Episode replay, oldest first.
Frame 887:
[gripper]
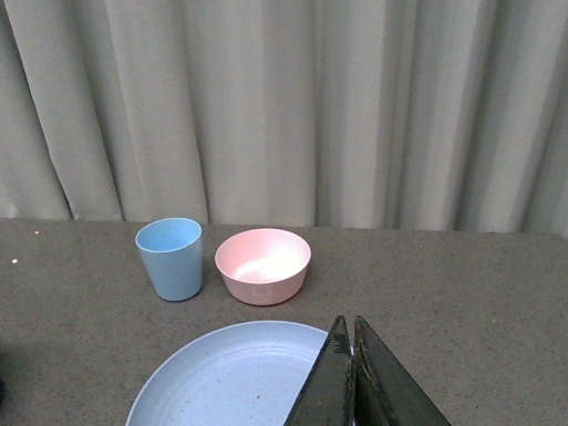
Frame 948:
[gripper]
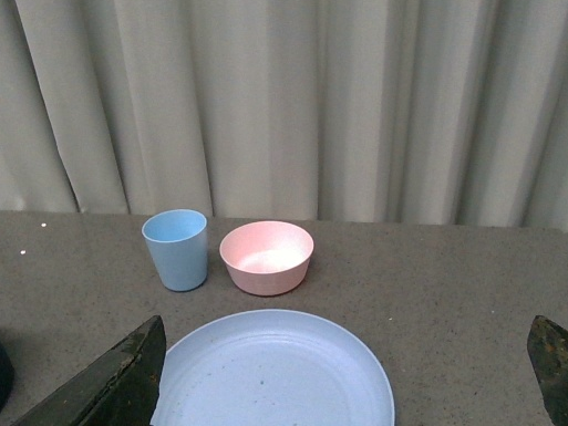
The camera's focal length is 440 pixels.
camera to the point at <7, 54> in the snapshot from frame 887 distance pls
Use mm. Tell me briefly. About 611 mm.
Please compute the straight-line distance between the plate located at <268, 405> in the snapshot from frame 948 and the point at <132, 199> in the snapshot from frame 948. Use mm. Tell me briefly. Looks like 466 mm.
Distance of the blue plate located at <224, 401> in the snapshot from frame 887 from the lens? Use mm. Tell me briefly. Somewhere near 407 mm.
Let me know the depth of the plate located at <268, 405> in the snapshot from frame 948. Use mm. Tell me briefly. Around 396 mm.
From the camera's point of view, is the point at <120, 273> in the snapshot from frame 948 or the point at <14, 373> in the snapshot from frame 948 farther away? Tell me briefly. the point at <120, 273> in the snapshot from frame 948
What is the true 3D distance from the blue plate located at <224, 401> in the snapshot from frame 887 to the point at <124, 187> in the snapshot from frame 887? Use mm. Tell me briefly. About 426 mm, straight-line.
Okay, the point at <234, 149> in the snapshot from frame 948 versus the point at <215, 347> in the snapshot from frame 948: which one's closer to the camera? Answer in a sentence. That's the point at <215, 347> in the snapshot from frame 948.
